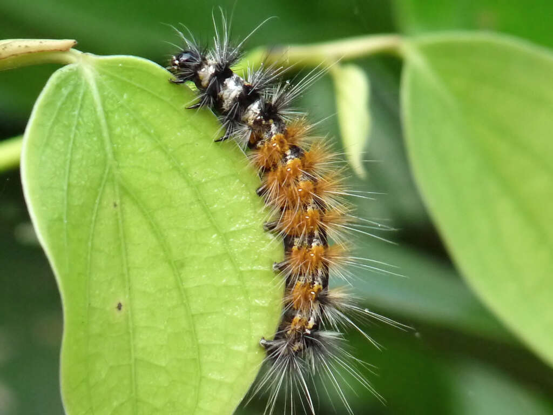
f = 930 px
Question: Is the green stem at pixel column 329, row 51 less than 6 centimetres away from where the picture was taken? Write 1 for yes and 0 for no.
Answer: 0

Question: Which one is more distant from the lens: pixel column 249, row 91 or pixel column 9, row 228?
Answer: Pixel column 9, row 228.

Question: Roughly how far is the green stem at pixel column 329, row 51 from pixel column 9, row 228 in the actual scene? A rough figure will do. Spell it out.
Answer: Five centimetres.

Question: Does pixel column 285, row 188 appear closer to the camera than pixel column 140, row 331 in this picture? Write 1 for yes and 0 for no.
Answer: 0

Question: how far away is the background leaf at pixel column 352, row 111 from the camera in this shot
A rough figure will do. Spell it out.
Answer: Twelve centimetres.

